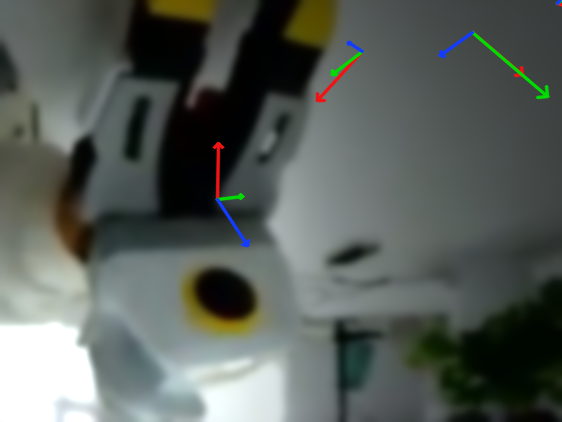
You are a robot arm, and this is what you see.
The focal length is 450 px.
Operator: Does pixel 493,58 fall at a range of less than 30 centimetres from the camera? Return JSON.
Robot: {"estimate": true}
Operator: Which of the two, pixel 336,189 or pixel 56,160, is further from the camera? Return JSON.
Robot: {"estimate": "pixel 336,189"}
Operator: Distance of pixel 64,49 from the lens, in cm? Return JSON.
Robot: {"estimate_cm": 21.9}
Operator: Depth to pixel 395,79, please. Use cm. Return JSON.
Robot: {"estimate_cm": 23.4}
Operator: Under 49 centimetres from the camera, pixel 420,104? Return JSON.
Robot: {"estimate": true}
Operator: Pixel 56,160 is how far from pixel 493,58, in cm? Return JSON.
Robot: {"estimate_cm": 24.3}
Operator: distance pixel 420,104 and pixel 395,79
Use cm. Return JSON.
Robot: {"estimate_cm": 3.4}
